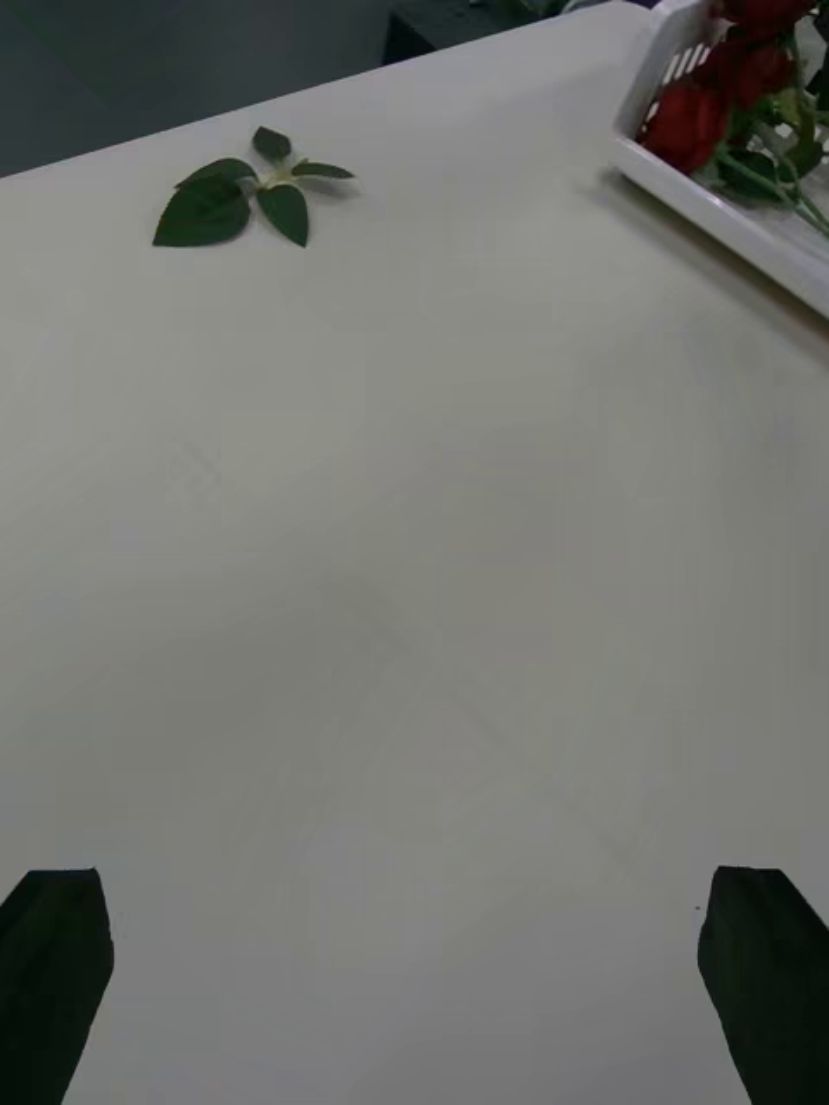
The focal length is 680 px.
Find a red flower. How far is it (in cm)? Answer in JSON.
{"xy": [686, 128], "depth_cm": 57.6}
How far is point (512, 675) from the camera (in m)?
0.337
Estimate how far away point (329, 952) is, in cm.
25.9
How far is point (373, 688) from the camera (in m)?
0.316
